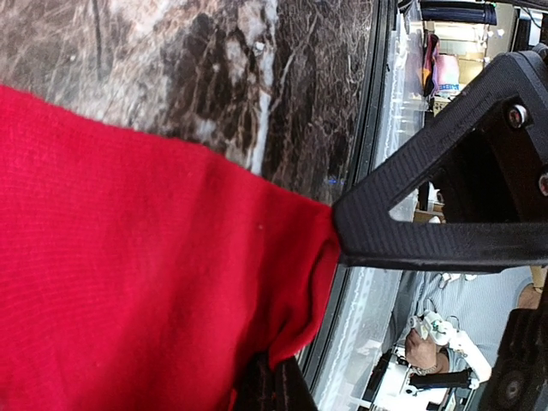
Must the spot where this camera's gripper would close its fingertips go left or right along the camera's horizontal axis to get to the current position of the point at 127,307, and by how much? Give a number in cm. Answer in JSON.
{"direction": "left", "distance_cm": 2.5}

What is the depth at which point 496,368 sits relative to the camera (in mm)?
85

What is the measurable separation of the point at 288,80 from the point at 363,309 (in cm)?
21.0

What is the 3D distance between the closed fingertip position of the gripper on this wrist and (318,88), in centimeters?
10.0

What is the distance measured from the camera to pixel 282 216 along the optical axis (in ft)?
0.265

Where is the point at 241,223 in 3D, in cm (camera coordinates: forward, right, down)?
(6.6, -0.6, 0.4)

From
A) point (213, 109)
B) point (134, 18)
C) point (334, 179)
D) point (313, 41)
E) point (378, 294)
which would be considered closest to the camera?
point (134, 18)

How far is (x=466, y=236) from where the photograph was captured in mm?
66

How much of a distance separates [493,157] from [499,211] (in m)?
0.021

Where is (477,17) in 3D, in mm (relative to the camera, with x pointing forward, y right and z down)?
(454, 481, -432)

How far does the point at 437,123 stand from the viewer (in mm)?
76

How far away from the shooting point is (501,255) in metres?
0.061

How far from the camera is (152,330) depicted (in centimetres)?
4.8

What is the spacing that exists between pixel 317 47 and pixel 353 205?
0.208 feet

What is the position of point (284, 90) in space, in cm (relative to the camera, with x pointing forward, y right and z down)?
(8.5, 0.5, -3.6)

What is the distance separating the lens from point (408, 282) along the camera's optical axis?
0.820 metres

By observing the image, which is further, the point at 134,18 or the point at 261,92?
the point at 261,92

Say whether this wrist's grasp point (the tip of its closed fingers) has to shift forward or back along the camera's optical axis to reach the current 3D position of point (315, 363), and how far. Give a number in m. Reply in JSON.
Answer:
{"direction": "forward", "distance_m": 0.070}

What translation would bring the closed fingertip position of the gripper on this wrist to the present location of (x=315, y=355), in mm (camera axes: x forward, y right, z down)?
(65, 26, 35)

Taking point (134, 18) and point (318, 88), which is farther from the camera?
point (318, 88)

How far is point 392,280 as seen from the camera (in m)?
0.424

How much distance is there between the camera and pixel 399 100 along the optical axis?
0.250 m

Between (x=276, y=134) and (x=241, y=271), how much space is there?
0.042 metres

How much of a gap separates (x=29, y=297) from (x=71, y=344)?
0.034 feet

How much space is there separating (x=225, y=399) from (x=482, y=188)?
0.367ft

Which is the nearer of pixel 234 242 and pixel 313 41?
pixel 234 242

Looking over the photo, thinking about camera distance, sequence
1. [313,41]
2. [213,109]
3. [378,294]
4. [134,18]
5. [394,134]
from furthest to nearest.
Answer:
[378,294]
[394,134]
[313,41]
[213,109]
[134,18]
